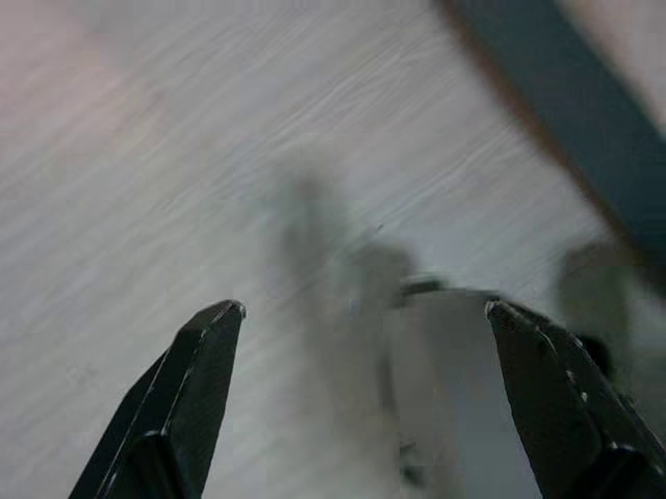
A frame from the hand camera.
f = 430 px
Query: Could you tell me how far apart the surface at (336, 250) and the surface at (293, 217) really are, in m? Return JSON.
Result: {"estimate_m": 0.076}
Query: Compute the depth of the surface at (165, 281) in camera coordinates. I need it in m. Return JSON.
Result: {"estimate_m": 0.608}
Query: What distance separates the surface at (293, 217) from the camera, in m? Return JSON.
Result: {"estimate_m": 0.601}
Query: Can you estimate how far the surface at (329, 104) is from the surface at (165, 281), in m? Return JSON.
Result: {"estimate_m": 0.349}
